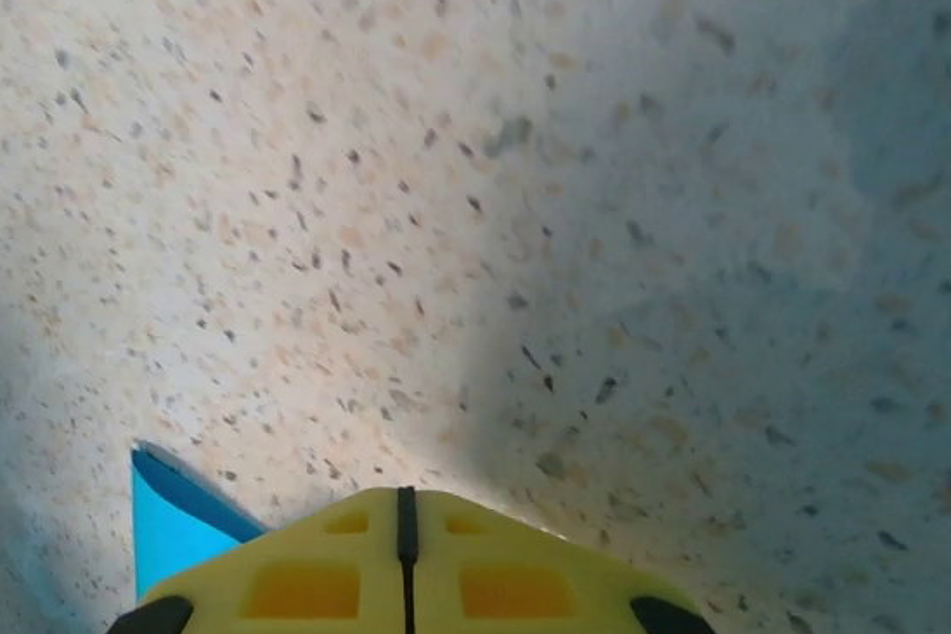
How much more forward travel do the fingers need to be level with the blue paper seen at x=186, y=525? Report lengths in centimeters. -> 3.9 cm
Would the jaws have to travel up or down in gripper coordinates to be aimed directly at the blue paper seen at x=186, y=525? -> down
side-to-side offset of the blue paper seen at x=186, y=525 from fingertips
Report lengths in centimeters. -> 4.8 cm to the left
